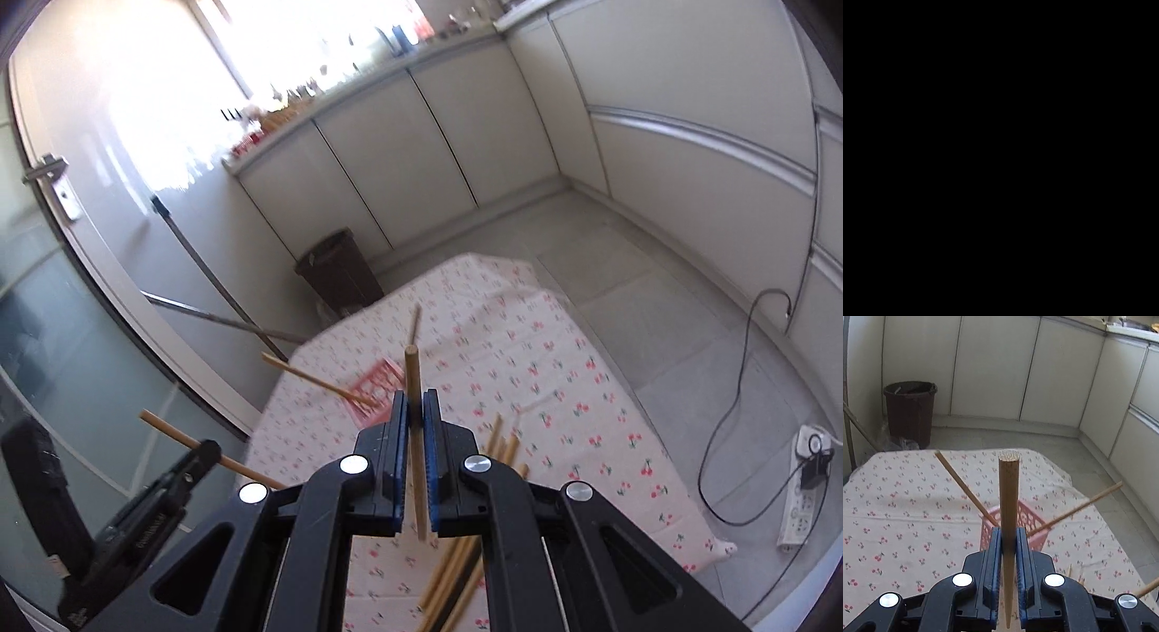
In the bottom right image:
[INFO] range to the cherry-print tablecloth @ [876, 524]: 0.388 m
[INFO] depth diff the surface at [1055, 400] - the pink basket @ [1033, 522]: 0.988 m
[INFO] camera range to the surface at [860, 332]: 0.690 m
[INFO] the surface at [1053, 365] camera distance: 1.189 m
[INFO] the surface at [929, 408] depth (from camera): 1.014 m
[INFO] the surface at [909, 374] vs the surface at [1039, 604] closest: the surface at [1039, 604]
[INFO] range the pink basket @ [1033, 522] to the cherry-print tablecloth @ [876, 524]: 0.284 m
